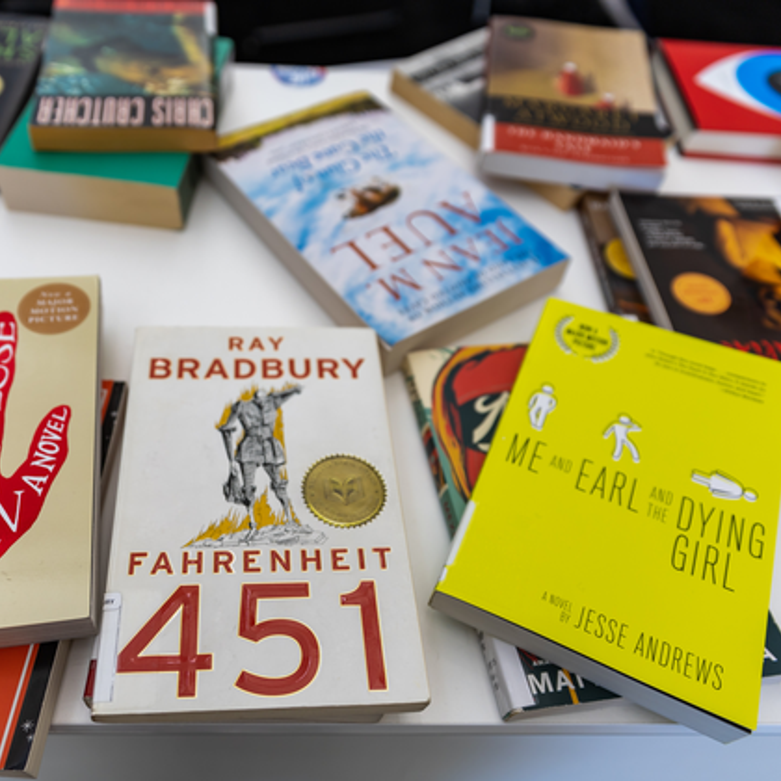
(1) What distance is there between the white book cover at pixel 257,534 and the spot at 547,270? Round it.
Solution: About 0.25 m.
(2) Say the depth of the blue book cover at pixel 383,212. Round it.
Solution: About 0.52 m.
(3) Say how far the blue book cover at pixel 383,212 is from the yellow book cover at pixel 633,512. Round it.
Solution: About 0.24 m.
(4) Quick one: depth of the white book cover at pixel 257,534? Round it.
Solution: About 0.38 m.
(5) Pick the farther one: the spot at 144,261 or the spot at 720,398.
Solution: The spot at 144,261.
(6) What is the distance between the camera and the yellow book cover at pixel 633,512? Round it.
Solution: About 0.39 m.
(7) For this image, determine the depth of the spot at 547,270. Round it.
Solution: About 0.50 m.
